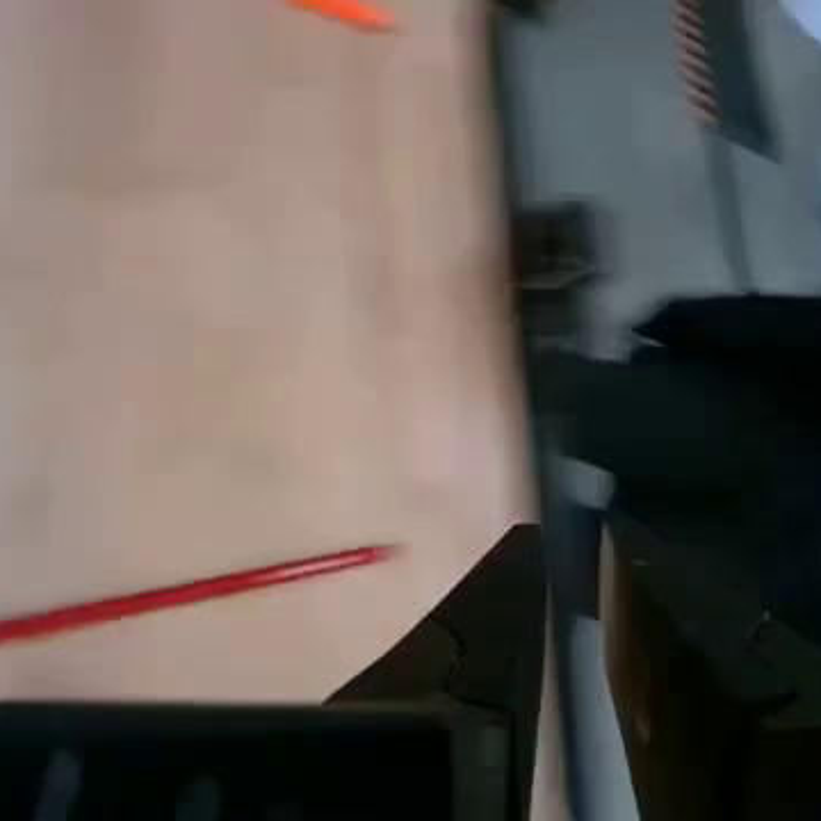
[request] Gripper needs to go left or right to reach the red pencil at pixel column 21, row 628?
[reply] left
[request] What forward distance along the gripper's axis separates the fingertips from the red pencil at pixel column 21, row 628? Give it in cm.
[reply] 11.2
